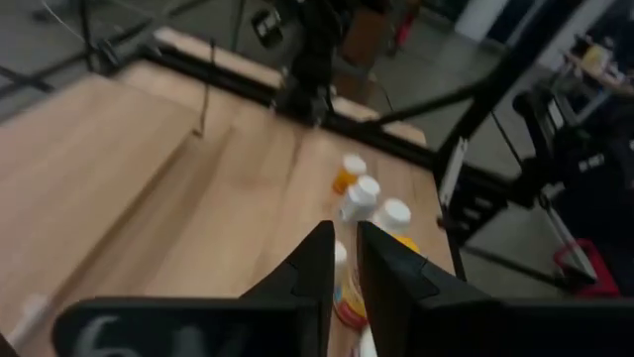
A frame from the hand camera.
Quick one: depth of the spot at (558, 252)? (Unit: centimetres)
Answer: 243.6 centimetres
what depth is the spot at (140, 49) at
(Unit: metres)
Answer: 0.705 metres
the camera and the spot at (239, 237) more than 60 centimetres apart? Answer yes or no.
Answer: no
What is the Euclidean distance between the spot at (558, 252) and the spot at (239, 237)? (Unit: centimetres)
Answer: 280.9 centimetres
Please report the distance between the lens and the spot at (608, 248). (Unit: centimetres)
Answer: 220.3 centimetres
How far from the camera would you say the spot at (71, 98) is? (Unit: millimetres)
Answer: 484 millimetres
